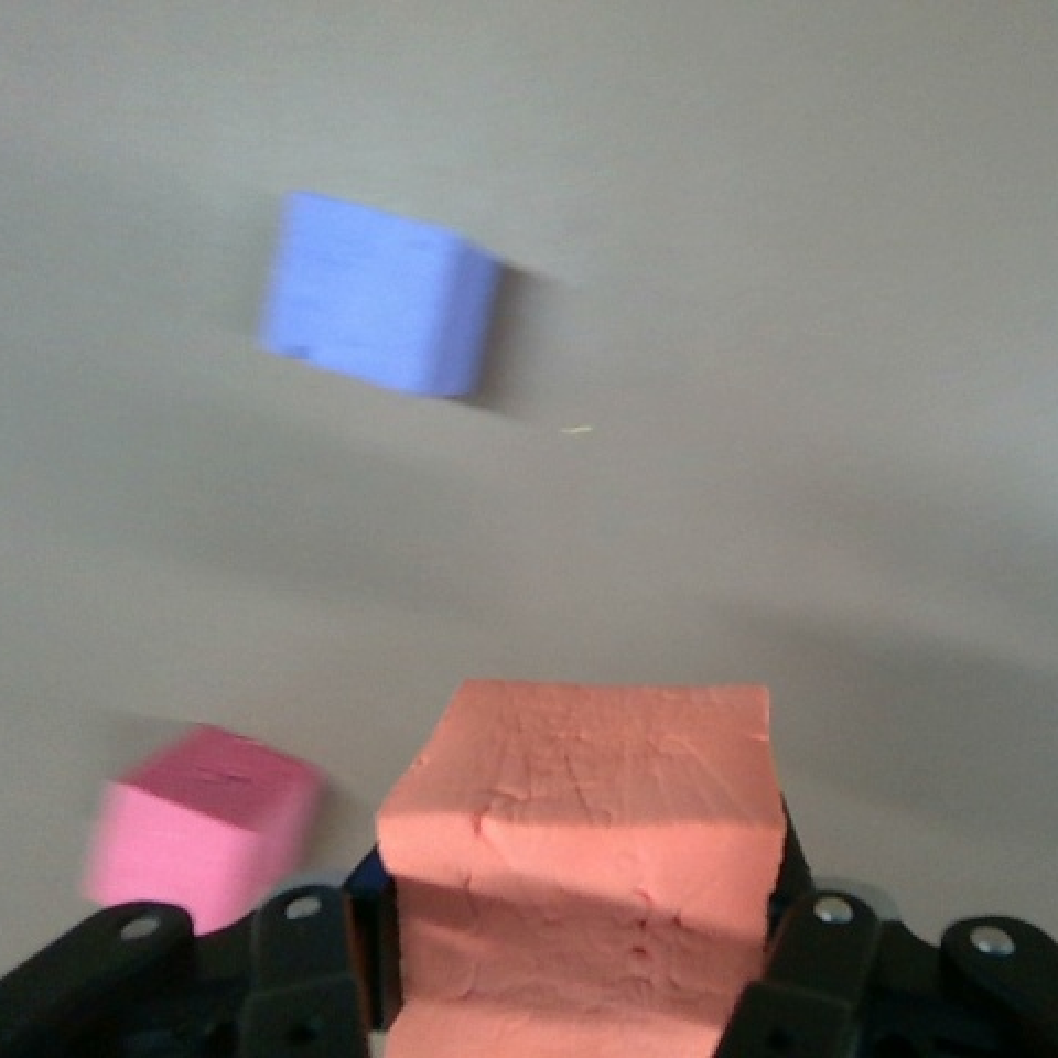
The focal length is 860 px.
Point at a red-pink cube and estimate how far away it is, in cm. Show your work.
Location: (208, 821)
Edge pixels: (103, 799), (298, 857)
Size in pixels = √((298 - 103)² + (857 - 799)²) = 203 px
Physical size ≈ 8.9 cm
Depth = focal length · physical size / size in pixels = 860 · 8.9 / 203 = 37.7 cm
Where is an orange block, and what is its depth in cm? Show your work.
Location: (580, 838)
Edge pixels: (389, 869), (776, 869)
Size in pixels = 776 - 389 = 387 px
Physical size ≈ 5.7 cm
Depth = focal length · physical size / size in pixels = 860 · 5.7 / 387 = 12.7 cm
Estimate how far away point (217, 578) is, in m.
0.390
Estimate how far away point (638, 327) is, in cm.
35.1
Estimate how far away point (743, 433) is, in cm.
35.6
